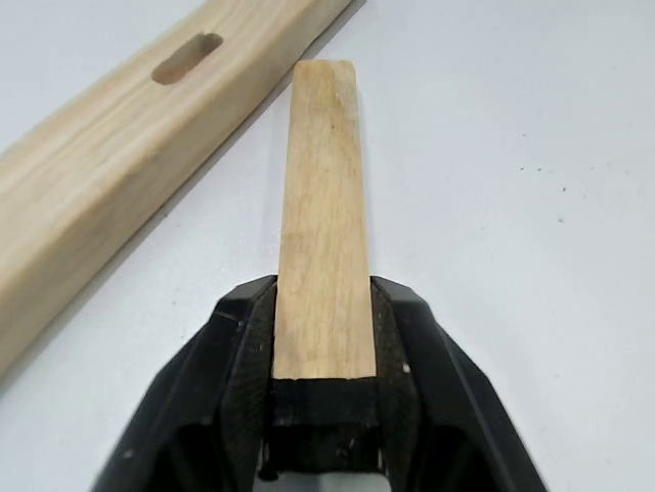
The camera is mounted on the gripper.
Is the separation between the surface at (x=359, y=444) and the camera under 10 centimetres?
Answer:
Yes
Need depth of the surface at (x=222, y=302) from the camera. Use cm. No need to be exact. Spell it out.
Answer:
Seven centimetres
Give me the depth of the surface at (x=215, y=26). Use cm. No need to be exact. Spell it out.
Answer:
Twelve centimetres
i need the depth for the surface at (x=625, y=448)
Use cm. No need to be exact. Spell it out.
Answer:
Seven centimetres
